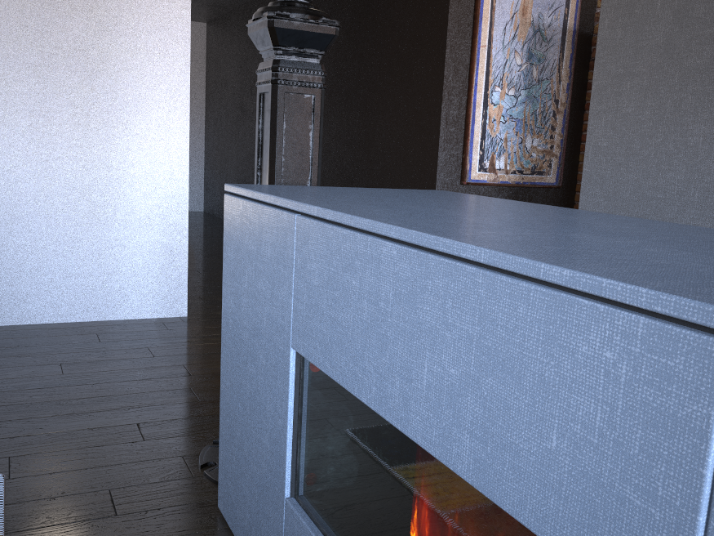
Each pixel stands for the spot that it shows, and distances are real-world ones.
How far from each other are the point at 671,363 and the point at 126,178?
3.44 metres

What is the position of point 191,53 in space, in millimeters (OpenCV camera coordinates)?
(-2125, -2747, 9369)

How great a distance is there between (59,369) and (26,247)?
88cm

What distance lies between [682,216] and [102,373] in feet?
8.59

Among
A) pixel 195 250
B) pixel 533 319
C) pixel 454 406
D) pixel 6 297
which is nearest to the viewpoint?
pixel 533 319

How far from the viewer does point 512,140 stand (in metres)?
4.56

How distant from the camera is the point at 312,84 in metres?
1.95

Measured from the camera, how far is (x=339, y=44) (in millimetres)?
5677

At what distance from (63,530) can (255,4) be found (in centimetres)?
672

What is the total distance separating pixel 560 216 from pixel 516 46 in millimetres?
3480

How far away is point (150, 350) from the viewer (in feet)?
10.7

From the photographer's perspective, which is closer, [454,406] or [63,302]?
[454,406]

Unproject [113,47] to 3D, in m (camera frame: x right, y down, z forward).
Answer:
(-1.18, -1.06, 3.54)

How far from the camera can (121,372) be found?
9.57 feet

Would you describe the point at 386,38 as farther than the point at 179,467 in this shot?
Yes

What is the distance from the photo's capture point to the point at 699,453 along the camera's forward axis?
54cm

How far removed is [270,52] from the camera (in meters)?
1.95

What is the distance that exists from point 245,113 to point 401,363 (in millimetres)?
7353

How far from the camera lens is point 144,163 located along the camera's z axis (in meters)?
3.69

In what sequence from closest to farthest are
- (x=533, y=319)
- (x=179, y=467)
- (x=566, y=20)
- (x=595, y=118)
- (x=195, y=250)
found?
(x=533, y=319) → (x=179, y=467) → (x=595, y=118) → (x=566, y=20) → (x=195, y=250)

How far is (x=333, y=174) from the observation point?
5.84 metres

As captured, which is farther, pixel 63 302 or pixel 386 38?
pixel 386 38

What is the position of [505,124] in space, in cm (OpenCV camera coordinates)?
(93, -89, 452)
